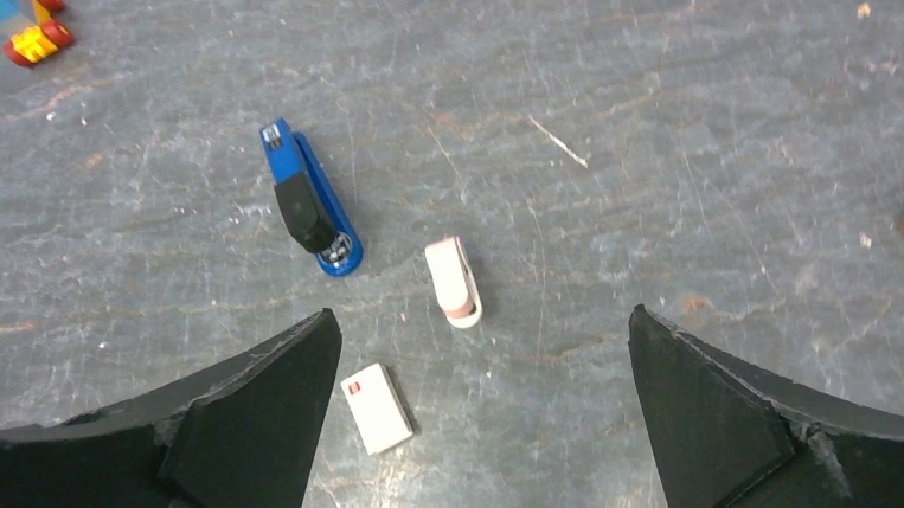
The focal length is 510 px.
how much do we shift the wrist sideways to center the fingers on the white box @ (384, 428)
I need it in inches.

left: 2.7 inches

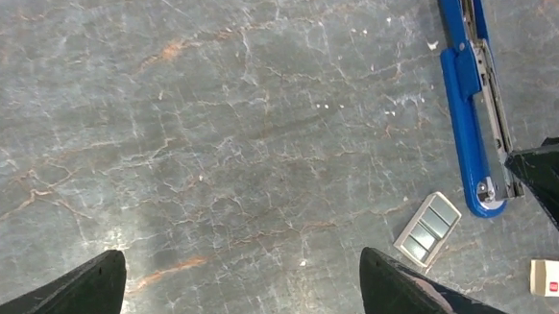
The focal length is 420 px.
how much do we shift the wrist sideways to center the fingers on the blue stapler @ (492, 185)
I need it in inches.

right: 8.4 inches

